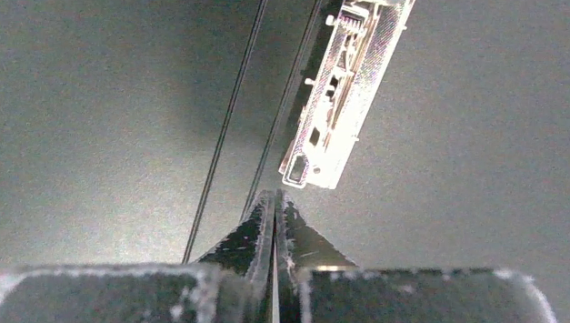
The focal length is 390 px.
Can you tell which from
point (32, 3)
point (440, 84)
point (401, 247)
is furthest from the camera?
point (401, 247)

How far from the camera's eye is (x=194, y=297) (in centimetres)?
3.3

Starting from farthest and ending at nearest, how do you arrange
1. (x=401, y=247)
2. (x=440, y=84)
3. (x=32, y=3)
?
(x=401, y=247) → (x=440, y=84) → (x=32, y=3)

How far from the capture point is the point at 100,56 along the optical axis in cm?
14.3

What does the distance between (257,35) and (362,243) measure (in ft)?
0.35

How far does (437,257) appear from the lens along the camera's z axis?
0.646ft

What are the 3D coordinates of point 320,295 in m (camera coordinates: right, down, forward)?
(0.003, 0.011, 0.033)

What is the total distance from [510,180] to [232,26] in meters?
0.14

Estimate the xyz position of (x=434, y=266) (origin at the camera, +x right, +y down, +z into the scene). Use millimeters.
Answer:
(75, 53, 199)

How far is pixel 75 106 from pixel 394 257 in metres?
0.16

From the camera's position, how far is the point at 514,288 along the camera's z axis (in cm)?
3.4

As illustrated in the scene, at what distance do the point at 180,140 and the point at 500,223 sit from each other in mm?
157

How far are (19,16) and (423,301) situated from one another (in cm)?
16.1

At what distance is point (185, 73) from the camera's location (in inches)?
5.86

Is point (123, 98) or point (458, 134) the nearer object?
point (123, 98)

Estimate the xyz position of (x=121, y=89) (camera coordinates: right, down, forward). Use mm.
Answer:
(-63, -28, 149)

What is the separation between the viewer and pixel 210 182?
0.551ft

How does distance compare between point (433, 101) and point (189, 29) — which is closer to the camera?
point (189, 29)

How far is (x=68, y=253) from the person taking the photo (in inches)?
6.86

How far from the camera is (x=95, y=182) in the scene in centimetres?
16.2

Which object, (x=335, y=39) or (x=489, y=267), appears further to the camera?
(x=489, y=267)

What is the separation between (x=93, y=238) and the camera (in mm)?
173

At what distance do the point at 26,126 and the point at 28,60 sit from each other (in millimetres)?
26
